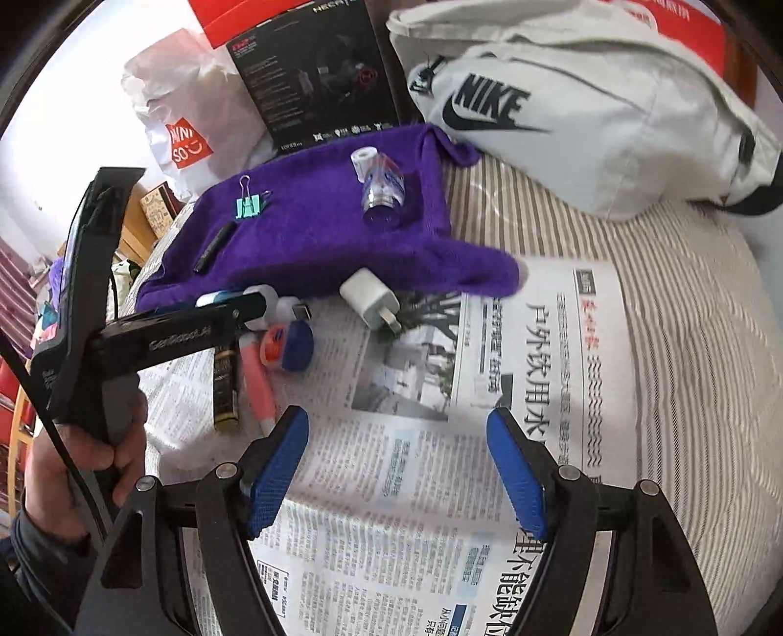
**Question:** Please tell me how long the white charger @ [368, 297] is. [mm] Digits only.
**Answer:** 49

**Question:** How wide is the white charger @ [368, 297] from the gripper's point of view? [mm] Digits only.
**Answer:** 25

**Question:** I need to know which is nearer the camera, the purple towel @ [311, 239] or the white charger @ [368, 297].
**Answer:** white charger

